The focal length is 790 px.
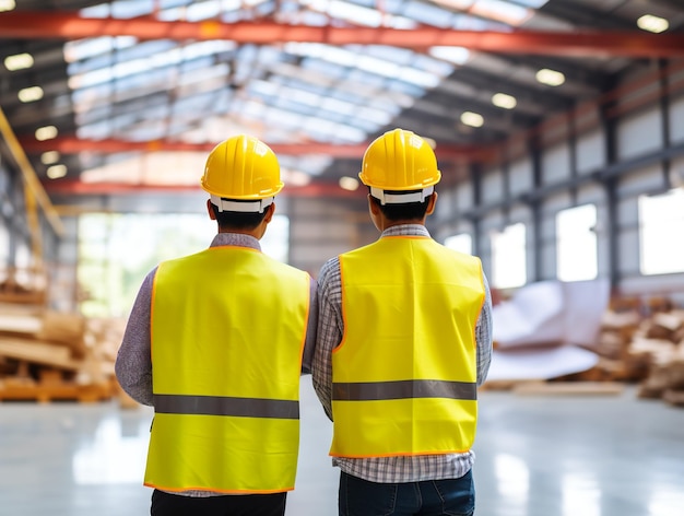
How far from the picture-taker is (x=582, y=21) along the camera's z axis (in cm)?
1705

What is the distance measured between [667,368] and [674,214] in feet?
25.1

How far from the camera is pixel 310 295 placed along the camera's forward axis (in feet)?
7.38

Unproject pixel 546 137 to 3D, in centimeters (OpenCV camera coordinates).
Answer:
(623, -367, 2391)

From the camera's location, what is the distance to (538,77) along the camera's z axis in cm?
2109

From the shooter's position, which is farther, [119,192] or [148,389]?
[119,192]

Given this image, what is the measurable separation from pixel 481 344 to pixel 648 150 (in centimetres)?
1831

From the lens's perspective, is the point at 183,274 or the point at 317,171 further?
the point at 317,171

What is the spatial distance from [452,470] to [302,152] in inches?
988

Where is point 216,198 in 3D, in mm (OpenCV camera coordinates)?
(-371, -177, 2330)

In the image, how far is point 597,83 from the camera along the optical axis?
20.8 metres

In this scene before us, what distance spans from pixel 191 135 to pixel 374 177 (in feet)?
103

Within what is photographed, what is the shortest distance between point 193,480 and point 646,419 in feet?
28.6

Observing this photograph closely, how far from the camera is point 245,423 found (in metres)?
2.13

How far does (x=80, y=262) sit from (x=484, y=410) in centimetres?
2565

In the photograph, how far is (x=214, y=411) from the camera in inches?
84.0

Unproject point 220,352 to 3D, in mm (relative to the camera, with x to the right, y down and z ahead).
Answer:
(-333, 258, 2146)

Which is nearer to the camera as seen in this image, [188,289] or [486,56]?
[188,289]

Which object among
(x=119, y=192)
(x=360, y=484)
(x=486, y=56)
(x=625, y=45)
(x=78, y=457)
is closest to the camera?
(x=360, y=484)

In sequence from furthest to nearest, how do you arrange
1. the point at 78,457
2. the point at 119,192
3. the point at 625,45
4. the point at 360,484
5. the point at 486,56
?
the point at 119,192, the point at 486,56, the point at 625,45, the point at 78,457, the point at 360,484

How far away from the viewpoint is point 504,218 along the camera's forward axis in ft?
86.3

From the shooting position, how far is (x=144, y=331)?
2.22m

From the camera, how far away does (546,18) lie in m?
17.2
